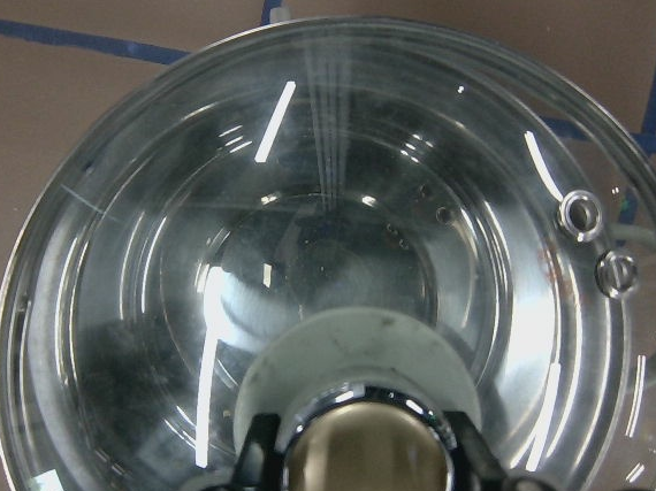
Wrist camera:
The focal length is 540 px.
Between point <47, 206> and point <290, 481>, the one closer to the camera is point <290, 481>.
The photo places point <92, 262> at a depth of 19.3 centimetres.
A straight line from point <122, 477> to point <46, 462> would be 3.0 centimetres long.
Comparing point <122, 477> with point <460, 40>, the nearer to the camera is point <460, 40>.
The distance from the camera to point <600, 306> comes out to 20.3 centimetres.
